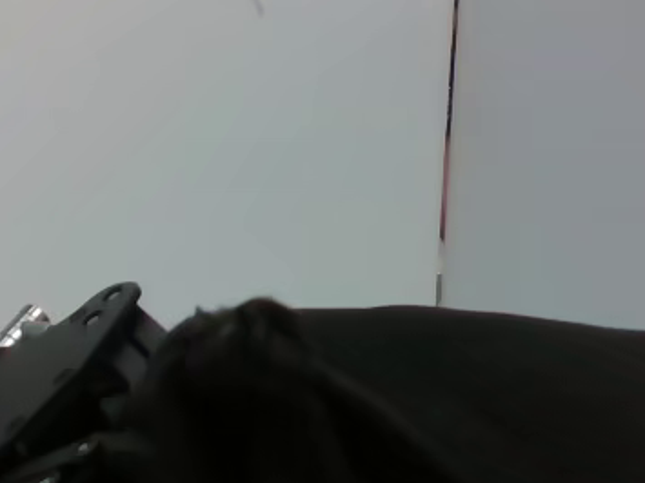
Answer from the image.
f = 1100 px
### Point x=302, y=147 is how far from the camera? Answer in centimetres. Tell me briefly.
That's 83.6 centimeters.

### How far is point x=629, y=226 located from point x=188, y=278? Answer in centimetres. Tell me briefly.
I'd say 31.5 centimeters.

### At what distance from the camera does point x=564, y=46 appear? Answer in centimetres. Tell me briefly.
Maybe 79.3 centimeters.

### Give the depth of point x=389, y=98 relative to the camera. Answer in centimetres. Tell me briefly.
It's about 85.9 centimeters away.

### Does point x=188, y=278 fall at a range of less than 60 centimeters from the camera? Yes or no?
no

### What is the distance between point x=109, y=78 and point x=237, y=104, measured point to point? Answer in centimetres. Tell me briefly.
Straight line: 9.4 centimeters.

### Please determine how far apart point x=389, y=98 and point x=564, y=46 are. Answer in centimetres. Tell me briefly.
Around 13.8 centimeters.

### Point x=237, y=104 is how far from the camera? Answer in centimetres. Tell me briefly.
81.5 centimeters from the camera.

